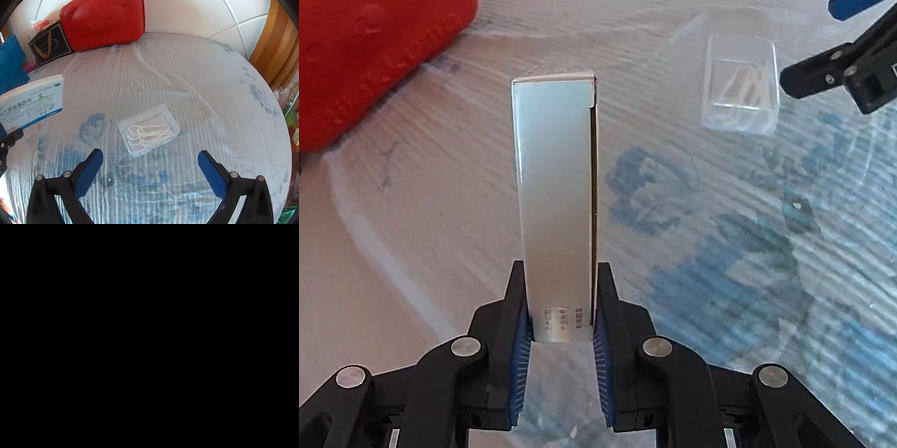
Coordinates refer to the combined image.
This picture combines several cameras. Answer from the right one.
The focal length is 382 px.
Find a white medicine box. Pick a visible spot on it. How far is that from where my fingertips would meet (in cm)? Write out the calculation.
Where the fingertips would meet: pixel (562, 272), depth ≈ 13.1 cm
White medicine box: pixel (556, 185), depth ≈ 8.2 cm
Forward = object depth - fingertip depth = 8.2 - 13.1 = -4.9 cm
Right of the fingertips ≈ -0.1 cm
Down from the fingertips ≈ -3.2 cm
Total distance = √(forward² + right² + down²) = √((-4.9)² + (-0.1)² + (-3.2)²) = 5.9 cm
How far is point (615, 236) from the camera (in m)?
0.247
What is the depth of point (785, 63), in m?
0.291
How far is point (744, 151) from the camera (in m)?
0.254
